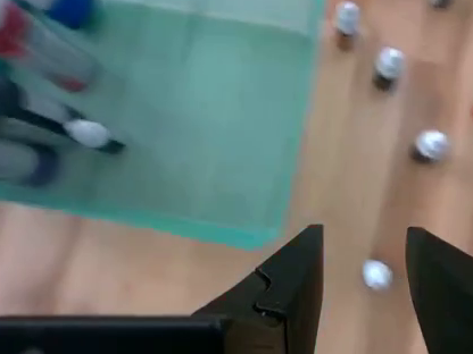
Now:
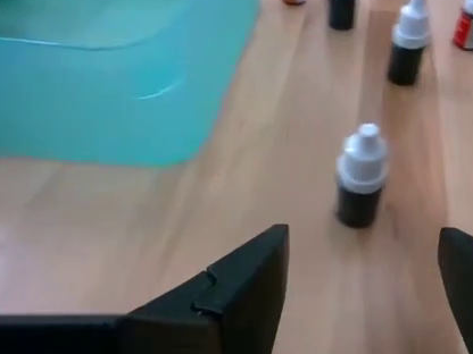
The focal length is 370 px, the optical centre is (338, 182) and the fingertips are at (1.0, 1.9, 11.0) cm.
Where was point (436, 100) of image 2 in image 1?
[443, 182]
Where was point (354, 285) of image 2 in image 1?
[364, 326]
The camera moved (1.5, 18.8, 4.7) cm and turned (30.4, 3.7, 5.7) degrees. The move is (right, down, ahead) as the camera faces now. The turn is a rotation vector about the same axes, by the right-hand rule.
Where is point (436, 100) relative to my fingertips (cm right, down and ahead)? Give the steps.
Same point in image 1: (443, 182)
Lens distortion: small
With the camera's turn undone = (443, 182) rotated by (-30.4, -3.7, -5.7) degrees = (441, 385)
Parallax in y = 385 - 100 = 285 px
Pixels from centre = 385 - 182 = 203 px
Depth = (focal length * move down - pixels from centre * move ahead) / parallax = (370 * 18.8 - 203 * 4.7) / 285 = (6956 - 954.1) / 285 = 6001.9 / 285 = 21.1 cm
Right of the camera = (x - centre x) * depth / focal length = (436 - 338) * 21.1 / 370 = 5.6 cm
Down from the camera = (y - centre y) * depth / focal length = (100 - 182) * 21.1 / 370 = -4.7 cm
From the fingertips = (right, down, depth) - fingertips = (5.6, -4.7, 21.1) - (1.0, 1.9, 11.0) = (4.6, -6.6, 10.1) cm
Would closing now pinch that exact spot? no
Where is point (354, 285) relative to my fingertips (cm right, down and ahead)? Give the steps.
Same point in image 1: (364, 326)
Lens distortion: small
With the camera's turn undone = (364, 326) rotated by (-30.4, -3.7, -5.7) degrees = (381, 643)
Parallax in y = 643 - 285 = 358 px
Pixels from centre = 643 - 182 = 461 px
Depth = (focal length * move down - pixels from centre * move ahead) / parallax = (370 * 18.8 - 461 * 4.7) / 358 = (6956 - 2166.7) / 358 = 4789.3 / 358 = 13.4 cm
Right of the camera = (x - centre x) * depth / focal length = (354 - 338) * 13.4 / 370 = 0.6 cm
Down from the camera = (y - centre y) * depth / focal length = (285 - 182) * 13.4 / 370 = 3.7 cm
From the fingertips = (right, down, depth) - fingertips = (0.6, 3.7, 13.4) - (1.0, 1.9, 11.0) = (-0.4, 1.8, 2.4) cm
Would closing now pinch that exact spot? no
